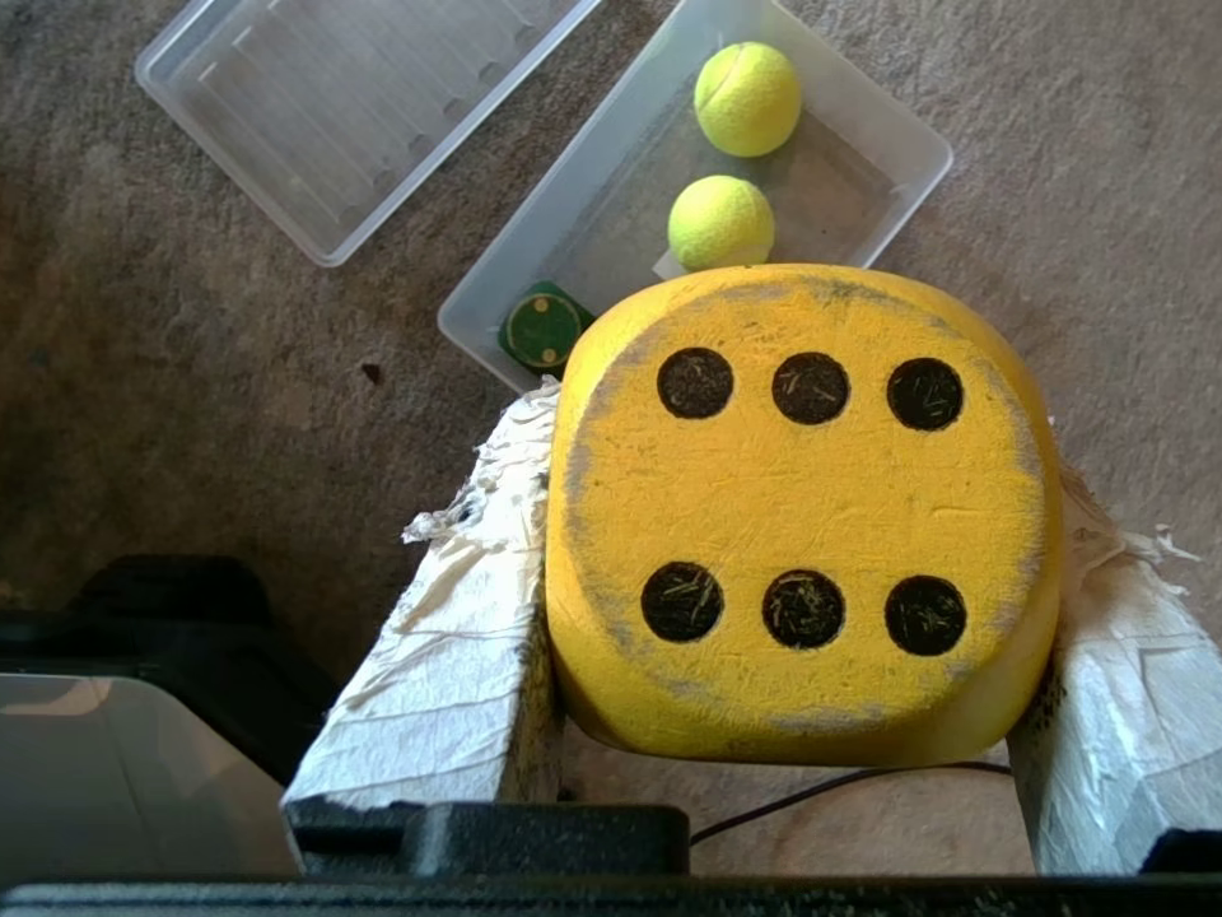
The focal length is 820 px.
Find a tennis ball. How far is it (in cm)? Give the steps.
Position in the image: (746, 93)
Opposite edges: (730, 46), (765, 153)
Size in the image = sqrt((765 - 730)^2 + (153 - 46)^2) = 113 px
Physical size ≈ 6.4 cm
Depth = focal length * physical size / size in the image = 820 * 6.4 / 113 = 46.4 cm
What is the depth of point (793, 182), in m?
0.541
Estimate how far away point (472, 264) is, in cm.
55.3
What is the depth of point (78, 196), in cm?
55.5
